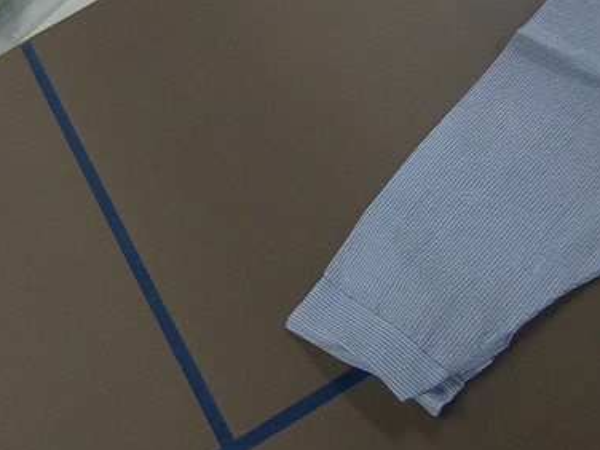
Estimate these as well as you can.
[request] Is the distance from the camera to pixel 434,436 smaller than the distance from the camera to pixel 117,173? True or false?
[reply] true
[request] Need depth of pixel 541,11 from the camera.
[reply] 57.9 centimeters
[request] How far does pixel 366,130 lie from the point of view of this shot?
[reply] 56.6 centimeters
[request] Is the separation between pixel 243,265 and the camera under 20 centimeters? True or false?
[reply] false
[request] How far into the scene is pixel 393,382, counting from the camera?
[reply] 47.8 centimeters
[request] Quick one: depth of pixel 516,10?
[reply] 58.7 centimeters
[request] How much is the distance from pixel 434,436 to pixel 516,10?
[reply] 32.9 centimeters
